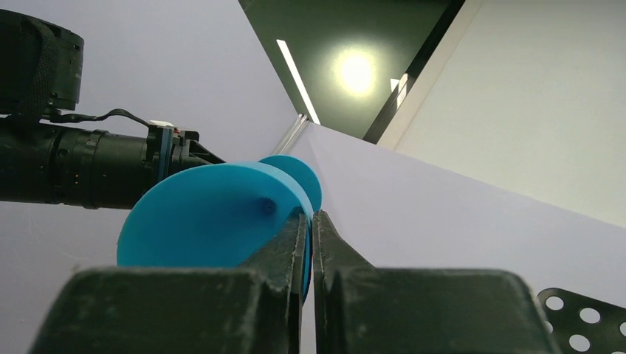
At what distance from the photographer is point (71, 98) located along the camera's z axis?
222mm

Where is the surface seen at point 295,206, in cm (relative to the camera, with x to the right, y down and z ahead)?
(-0.9, 1.3, 14.3)

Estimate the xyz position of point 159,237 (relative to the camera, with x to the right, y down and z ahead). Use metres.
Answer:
(-0.067, 0.026, 0.137)

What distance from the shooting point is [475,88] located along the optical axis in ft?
3.44

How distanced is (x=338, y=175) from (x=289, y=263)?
0.84 metres

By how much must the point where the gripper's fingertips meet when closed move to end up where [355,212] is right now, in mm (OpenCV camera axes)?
(111, 73, 697)

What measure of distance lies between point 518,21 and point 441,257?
946 mm

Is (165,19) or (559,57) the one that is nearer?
(165,19)

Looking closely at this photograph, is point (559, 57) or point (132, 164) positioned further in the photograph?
point (559, 57)

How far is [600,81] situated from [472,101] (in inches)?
13.27

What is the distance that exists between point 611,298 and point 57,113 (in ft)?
2.84

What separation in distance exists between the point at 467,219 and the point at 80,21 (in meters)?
0.85

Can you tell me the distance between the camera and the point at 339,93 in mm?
2417

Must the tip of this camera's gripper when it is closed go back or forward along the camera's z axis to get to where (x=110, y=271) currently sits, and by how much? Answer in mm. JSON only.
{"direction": "back", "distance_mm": 115}

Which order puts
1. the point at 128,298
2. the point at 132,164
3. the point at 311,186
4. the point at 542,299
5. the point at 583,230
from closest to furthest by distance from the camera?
1. the point at 128,298
2. the point at 132,164
3. the point at 311,186
4. the point at 542,299
5. the point at 583,230

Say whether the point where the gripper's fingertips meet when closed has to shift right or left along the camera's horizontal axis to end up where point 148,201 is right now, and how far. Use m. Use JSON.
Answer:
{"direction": "left", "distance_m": 0.067}

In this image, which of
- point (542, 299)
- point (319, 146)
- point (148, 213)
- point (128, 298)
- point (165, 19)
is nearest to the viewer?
point (128, 298)

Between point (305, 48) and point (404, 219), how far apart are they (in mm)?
2036

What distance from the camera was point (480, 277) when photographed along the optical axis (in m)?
0.03

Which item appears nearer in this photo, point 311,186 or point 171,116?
point 311,186

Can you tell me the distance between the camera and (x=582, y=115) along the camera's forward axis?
883 millimetres

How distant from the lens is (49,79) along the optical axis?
0.678ft

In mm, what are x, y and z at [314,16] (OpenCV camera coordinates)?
(0, -1185, 2329)

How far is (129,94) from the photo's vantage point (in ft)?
2.00

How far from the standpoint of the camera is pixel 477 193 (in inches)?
29.98

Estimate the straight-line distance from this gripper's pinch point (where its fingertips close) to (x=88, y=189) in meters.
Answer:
0.17

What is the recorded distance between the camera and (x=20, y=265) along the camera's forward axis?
0.56 meters
